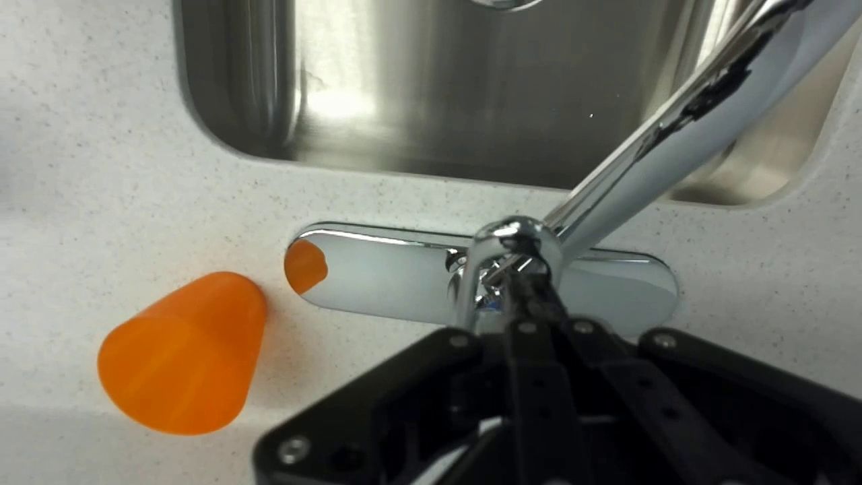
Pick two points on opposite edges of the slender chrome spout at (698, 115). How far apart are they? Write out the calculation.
Actual size ≈ 2.5 cm
Edge pixels: (675, 93), (728, 144)
Size in pixels = √((728 - 675)² + (144 - 93)²) = 74 px
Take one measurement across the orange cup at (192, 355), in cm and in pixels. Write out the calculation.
Actual size ≈ 7.8 cm
Edge pixels: (157, 301), (233, 418)
Size in pixels = √((233 - 157)² + (418 - 301)²) = 140 px
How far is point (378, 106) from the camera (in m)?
0.373
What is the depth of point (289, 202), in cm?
31.0
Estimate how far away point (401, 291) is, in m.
0.324
